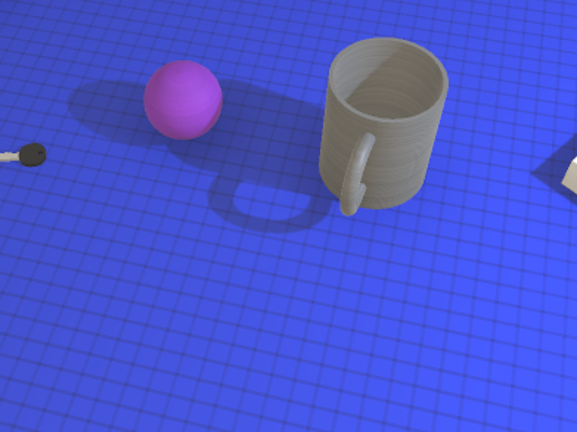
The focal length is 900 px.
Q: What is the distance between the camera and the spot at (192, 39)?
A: 72.5 centimeters
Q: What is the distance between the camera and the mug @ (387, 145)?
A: 57.7 centimeters
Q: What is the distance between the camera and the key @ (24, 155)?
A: 64.4 centimeters
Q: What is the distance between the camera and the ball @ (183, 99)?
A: 61.9 centimeters
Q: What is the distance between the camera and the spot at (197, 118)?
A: 62.7 centimeters
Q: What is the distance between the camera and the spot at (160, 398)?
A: 54.1 centimeters
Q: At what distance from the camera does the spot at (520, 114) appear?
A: 68.9 centimeters
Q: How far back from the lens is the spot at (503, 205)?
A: 63.9 centimeters
